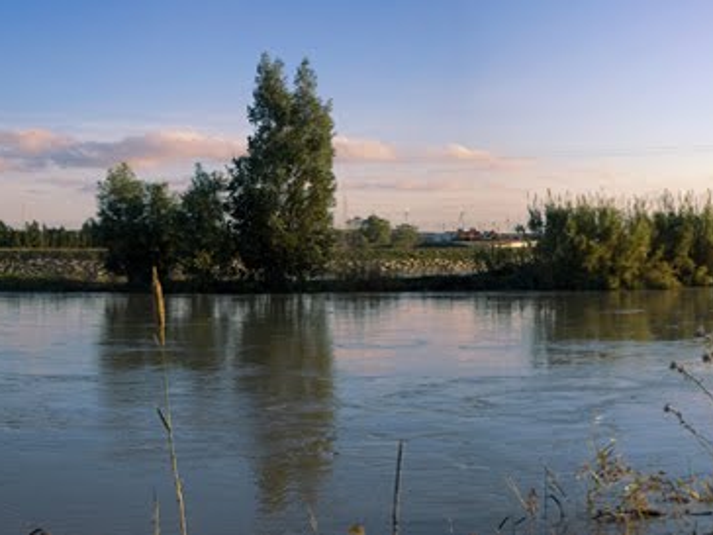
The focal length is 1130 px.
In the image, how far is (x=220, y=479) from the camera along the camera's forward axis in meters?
7.22

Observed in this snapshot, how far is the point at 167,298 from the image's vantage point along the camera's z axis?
28.7 m

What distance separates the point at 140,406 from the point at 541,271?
73.2ft

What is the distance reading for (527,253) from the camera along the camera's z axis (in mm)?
32381

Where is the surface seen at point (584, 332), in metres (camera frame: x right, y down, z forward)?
(3.60, 1.02, 17.87)

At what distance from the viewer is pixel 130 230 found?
33.5 metres

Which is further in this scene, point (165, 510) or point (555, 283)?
point (555, 283)

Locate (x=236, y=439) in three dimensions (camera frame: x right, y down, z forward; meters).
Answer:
(-0.91, 1.30, 8.56)

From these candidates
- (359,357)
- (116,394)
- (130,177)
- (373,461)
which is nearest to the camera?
(373,461)

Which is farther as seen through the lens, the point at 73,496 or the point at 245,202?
the point at 245,202

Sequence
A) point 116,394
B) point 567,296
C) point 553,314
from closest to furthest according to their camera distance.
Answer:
point 116,394
point 553,314
point 567,296

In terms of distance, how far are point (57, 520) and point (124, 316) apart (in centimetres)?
1628

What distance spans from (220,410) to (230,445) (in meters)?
1.66

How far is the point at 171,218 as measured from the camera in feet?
110

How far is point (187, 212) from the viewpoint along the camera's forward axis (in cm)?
3343

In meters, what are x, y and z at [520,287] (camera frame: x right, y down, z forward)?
(4.57, 0.55, 31.65)

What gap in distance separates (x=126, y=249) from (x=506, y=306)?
1331 centimetres

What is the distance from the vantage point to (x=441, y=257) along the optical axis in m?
45.7

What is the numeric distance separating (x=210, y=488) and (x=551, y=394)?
469 cm

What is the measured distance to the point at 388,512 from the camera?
6382 mm

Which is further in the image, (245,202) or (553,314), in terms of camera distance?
(245,202)

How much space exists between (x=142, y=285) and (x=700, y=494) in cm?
2791

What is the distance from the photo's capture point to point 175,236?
109 ft
